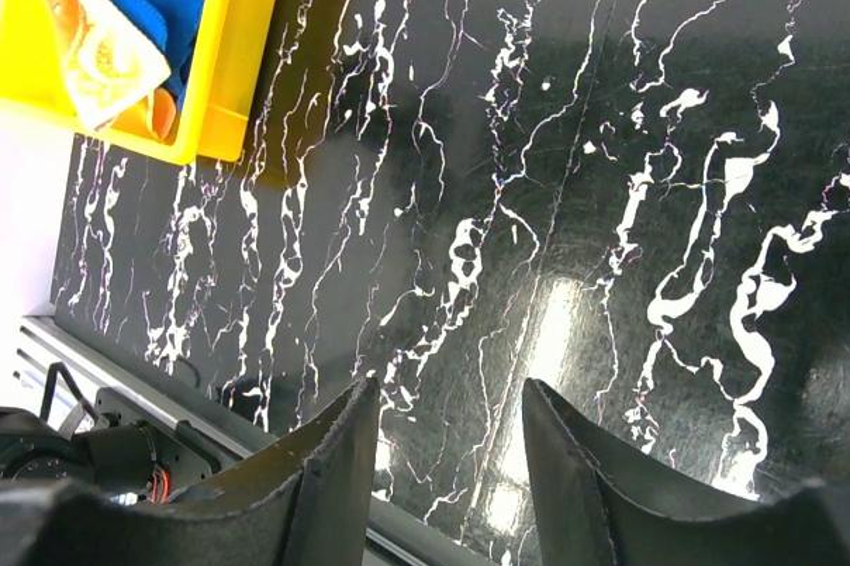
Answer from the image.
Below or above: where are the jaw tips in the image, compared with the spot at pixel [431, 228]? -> below
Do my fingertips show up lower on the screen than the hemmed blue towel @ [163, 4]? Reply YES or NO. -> YES
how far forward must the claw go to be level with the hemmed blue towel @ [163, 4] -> 0.383 meters
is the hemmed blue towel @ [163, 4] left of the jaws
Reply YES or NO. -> YES
